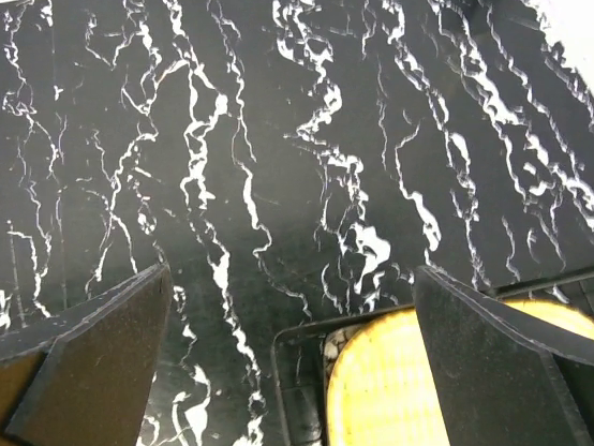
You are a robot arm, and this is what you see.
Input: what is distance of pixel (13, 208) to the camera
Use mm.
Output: 359mm.
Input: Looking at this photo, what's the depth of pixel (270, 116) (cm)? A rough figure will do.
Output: 39cm.
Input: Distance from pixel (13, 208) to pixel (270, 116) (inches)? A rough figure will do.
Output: 9in.
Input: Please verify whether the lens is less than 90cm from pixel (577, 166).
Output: Yes.
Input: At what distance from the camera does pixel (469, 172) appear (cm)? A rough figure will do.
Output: 38cm.
